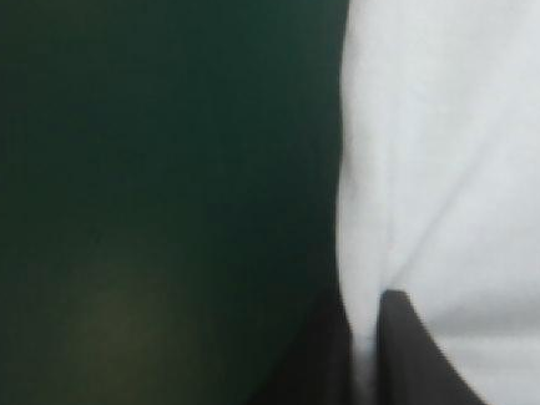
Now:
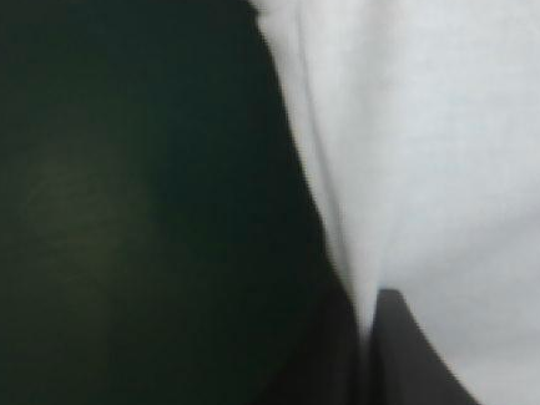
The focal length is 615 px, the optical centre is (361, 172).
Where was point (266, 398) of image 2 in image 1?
on the gripper
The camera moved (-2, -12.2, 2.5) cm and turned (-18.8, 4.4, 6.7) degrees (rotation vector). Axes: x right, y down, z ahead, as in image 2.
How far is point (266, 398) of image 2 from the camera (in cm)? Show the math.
Same point in image 1: it moves with the camera, so can't triangulate
Estimated depth ≈ 8.0 cm
